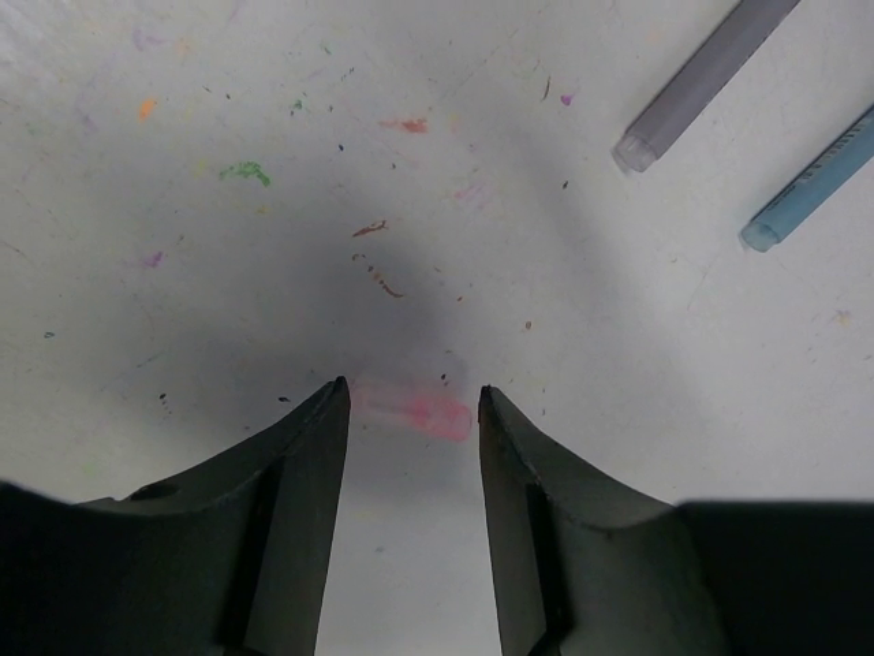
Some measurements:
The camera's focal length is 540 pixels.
Which side of the stubby pink cap near (413,412), right or left in the camera view, faces away from the blue pen near (813,185)?
Left
If a flashlight at the stubby pink cap near (413,412) were aimed straight at the blue pen near (813,185), which way across the photo would its beam point, left or right?
Right
Would turning the camera right reduce the error in centring the slim grey pen near (703,85)?
Yes
